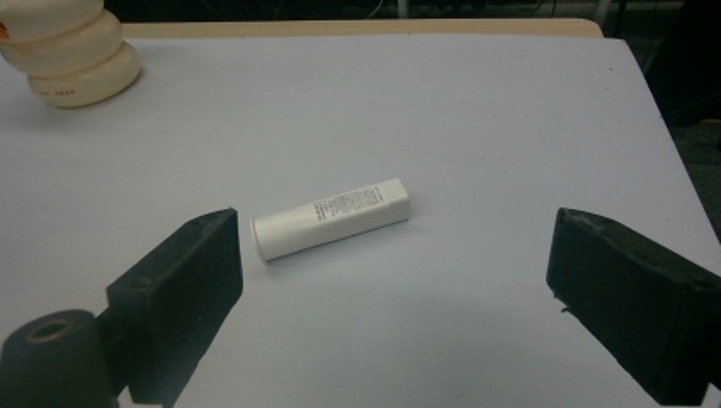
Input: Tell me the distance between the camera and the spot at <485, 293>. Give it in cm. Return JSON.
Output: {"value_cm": 18.2}
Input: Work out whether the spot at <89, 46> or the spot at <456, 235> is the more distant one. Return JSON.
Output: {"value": "spot at <89, 46>"}
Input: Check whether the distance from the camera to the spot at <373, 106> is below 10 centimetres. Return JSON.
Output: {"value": false}
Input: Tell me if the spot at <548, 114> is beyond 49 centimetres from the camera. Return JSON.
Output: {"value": false}
